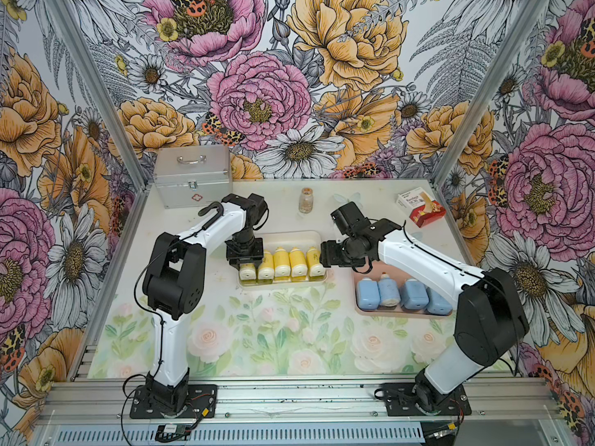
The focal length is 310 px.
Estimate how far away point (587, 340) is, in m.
0.680
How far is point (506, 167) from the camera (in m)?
0.907
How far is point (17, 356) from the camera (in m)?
0.679
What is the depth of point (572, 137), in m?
0.706
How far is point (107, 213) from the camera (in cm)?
104.0
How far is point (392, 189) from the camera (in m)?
1.215
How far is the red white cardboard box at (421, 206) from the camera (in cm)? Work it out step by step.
Endpoints: (409, 189), (433, 222)
Real size ≈ 14.5 cm
Size in pixels = √((433 - 409)² + (222 - 189)²) = 41 px
Depth = focal length · real size / size in pixels = 310 · 14.5 / 41 = 109.6 cm
